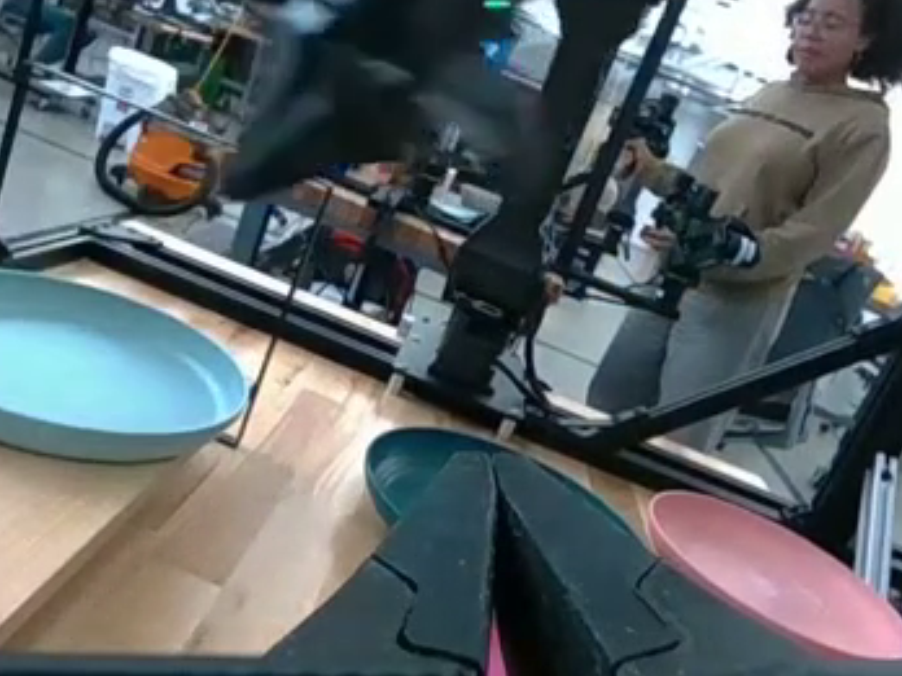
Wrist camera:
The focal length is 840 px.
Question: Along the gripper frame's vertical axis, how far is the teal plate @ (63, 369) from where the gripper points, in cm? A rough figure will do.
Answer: down by 11

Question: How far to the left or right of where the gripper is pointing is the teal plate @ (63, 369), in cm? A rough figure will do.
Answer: left by 21

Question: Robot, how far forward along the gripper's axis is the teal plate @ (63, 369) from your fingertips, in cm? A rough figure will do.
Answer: 33

